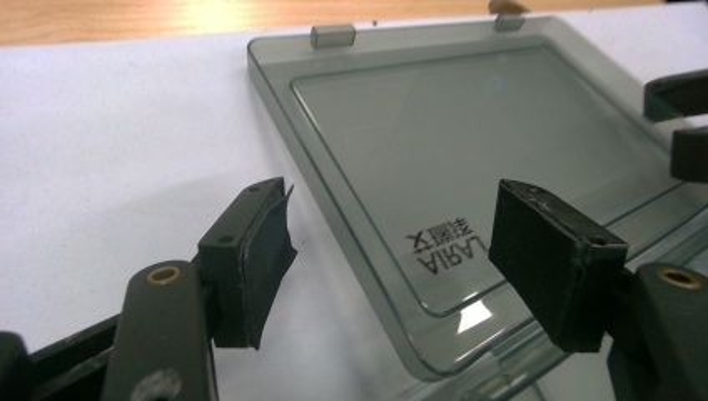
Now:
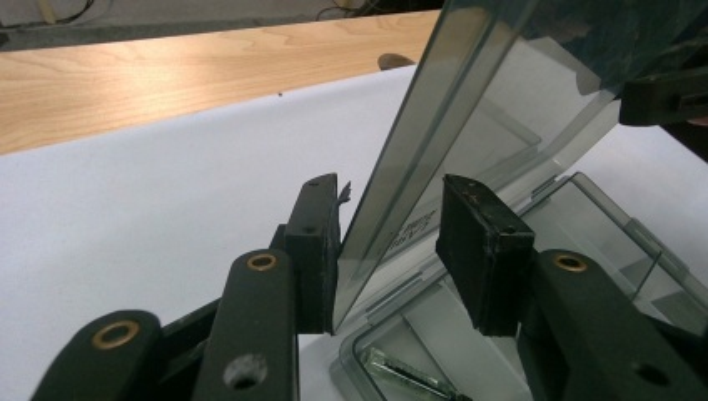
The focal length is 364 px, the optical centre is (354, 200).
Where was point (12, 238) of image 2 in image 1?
[12, 159]
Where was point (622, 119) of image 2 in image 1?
moved
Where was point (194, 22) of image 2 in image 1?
out of view
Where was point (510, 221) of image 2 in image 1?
on the gripper
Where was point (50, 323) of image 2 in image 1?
[43, 288]
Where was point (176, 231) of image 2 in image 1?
[225, 183]
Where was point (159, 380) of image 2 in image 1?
on the gripper
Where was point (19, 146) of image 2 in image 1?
[47, 43]
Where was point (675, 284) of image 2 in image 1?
out of view
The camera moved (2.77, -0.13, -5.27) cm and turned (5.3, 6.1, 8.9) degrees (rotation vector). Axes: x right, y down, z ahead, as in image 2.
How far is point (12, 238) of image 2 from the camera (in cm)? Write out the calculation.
In image 1: (12, 159)
Lens distortion: small
With the camera's turn undone = (12, 159) rotated by (-5.3, -6.1, -8.9) degrees = (-69, 253)
Parallax in x = -69 - 12 = -81 px
Pixels from centre = -69 - 354 = -423 px
Depth = (focal length · move right - pixels from centre · move ahead) / parallax = (364 · 2.77 - (-423) · (-5.27)) / (-81) = (1008.28 - 2229.21) / (-81) = -1220.93 / (-81) = 15.1 cm
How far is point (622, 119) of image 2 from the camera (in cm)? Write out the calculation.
In image 1: it moved, so can't triangulate
Depth by eye ≈ 18.5 cm
